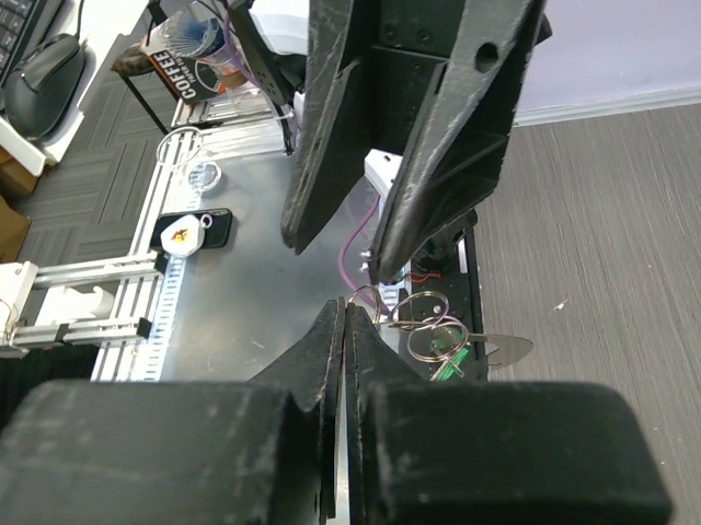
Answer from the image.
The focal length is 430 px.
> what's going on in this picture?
dark gripper jaws are seen over a grey metal work surface with some thin metal rings, a phone and cables on or around it, and a wood-grain floor off to the right.
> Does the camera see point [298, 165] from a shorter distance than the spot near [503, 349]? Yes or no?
yes
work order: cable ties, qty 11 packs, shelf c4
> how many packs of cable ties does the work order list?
it lists 11 packs of cable ties.
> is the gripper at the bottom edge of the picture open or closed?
it's closed, with its two fingertips together.
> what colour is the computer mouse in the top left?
black
